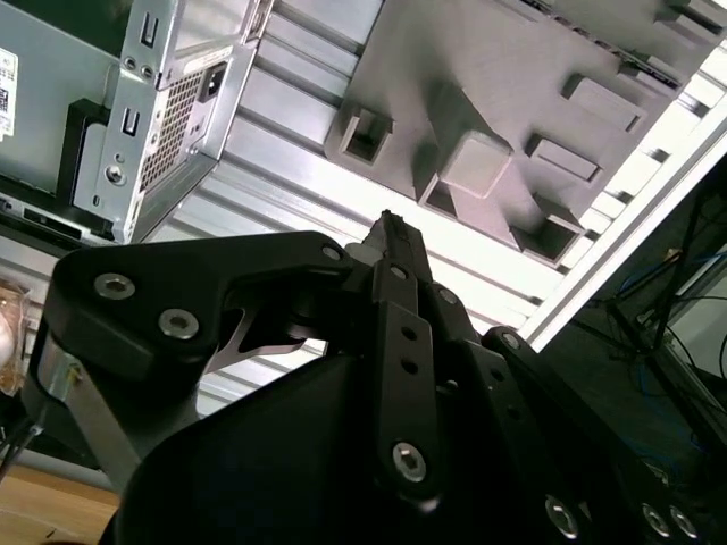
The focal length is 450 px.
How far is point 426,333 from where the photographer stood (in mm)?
97

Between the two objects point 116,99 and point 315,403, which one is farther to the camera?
point 116,99

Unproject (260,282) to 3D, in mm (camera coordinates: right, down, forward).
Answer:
(-22, 3, 96)

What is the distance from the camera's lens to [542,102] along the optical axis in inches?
12.86

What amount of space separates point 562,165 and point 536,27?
3.92 inches

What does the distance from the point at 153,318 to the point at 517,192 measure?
340 millimetres

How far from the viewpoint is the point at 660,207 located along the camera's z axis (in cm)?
37.1

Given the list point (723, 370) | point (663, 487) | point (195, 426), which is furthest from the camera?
point (723, 370)

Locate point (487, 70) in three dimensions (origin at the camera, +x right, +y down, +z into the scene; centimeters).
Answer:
(8.9, -14.1, 31.7)

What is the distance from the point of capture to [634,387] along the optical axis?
1.57 m

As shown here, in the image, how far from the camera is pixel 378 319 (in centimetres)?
9.4

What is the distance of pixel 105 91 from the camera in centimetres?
18.9

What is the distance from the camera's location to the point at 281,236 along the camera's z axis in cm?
11.2

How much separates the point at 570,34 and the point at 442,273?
210 millimetres

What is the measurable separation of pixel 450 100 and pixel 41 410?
28.6 centimetres

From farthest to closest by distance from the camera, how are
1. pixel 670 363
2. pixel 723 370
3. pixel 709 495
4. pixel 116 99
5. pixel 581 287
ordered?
1. pixel 709 495
2. pixel 723 370
3. pixel 670 363
4. pixel 581 287
5. pixel 116 99

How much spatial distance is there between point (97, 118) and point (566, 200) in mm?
331

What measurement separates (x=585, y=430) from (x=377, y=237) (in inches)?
3.29

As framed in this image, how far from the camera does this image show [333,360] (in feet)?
0.29

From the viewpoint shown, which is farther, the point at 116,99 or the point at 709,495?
the point at 709,495

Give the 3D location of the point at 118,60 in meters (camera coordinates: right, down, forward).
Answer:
(-0.101, -0.086, 0.184)

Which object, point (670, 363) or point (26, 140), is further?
point (670, 363)

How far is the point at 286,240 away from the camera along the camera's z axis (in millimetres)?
111
